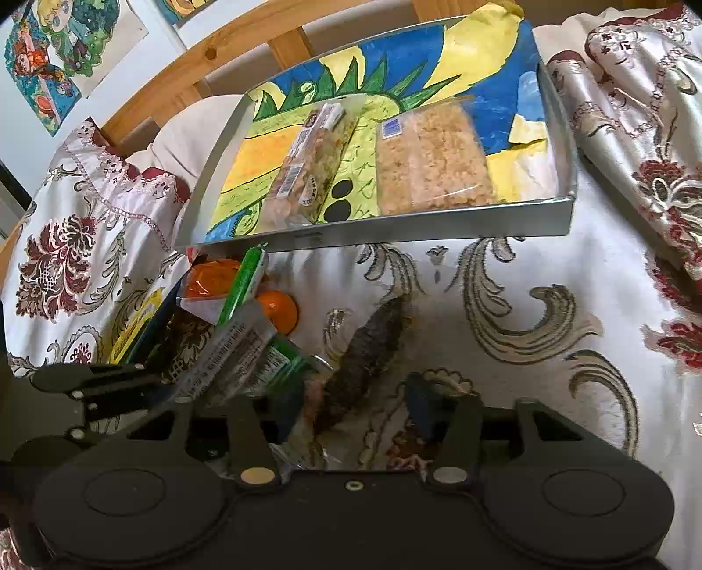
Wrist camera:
Input: the depth at the spot at pixel column 474, row 32?
[1] 5 in
[2] 9 in
[3] 2 in
Output: 2
Input: the depth at the spot at pixel column 377, row 308?
[1] 3 in
[2] 7 in
[3] 5 in
[4] 2 in
Output: 2
Input: the depth at the spot at pixel column 141, row 72?
[1] 8 in
[2] 15 in
[3] 5 in
[4] 28 in
Output: 2
